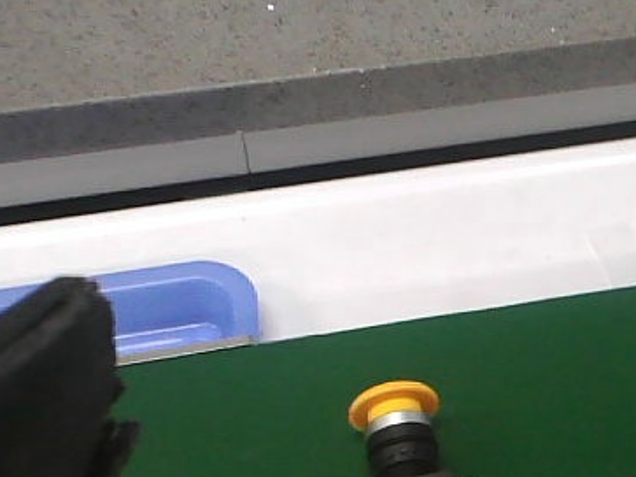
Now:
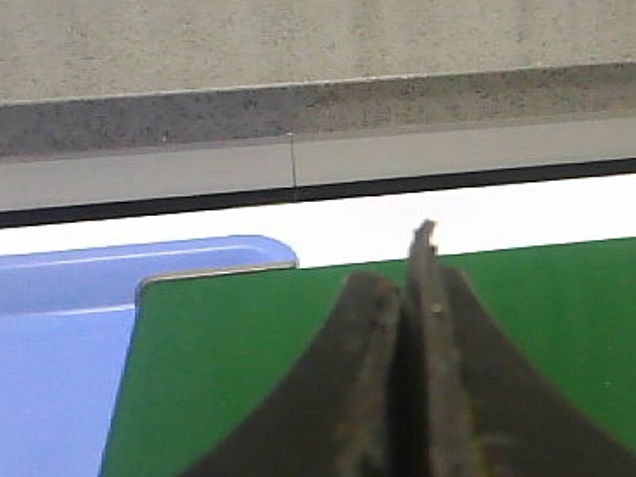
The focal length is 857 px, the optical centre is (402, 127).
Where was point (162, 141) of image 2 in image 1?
[98, 147]
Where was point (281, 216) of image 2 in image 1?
[235, 213]
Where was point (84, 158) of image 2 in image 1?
[14, 166]
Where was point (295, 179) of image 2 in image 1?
[248, 166]
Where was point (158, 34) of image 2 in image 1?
[83, 4]
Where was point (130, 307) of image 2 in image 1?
hidden
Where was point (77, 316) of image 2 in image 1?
hidden
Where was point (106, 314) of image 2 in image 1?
hidden
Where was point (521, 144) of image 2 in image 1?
[488, 123]
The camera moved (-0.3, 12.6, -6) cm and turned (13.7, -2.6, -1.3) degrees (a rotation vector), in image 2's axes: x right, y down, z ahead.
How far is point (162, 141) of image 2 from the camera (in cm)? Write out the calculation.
In image 1: (98, 147)
Lens distortion: small
Without the rotation = (98, 147) rotated by (-13.7, 2.6, 1.3) degrees = (129, 349)
Parallax in y = 349 - 141 = 208 px
Pixels from centre = 349 - 127 = 222 px
Depth = (focal length * move down - pixels from centre * move ahead) / parallax = (857 * 12.6 - 222 * (-6)) / 208 = (10798.2 - (-1332)) / 208 = 12130.2 / 208 = 58.3 cm
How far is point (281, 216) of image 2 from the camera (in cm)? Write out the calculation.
In image 1: (235, 213)
Lens distortion: small
Without the rotation = (235, 213) rotated by (-13.7, 2.6, 1.3) degrees = (263, 424)
Parallax in y = 424 - 216 = 208 px
Pixels from centre = 424 - 127 = 297 px
Depth = (focal length * move down - pixels from centre * move ahead) / parallax = (857 * 12.6 - 297 * (-6)) / 208 = (10798.2 - (-1782)) / 208 = 12580.2 / 208 = 60.5 cm
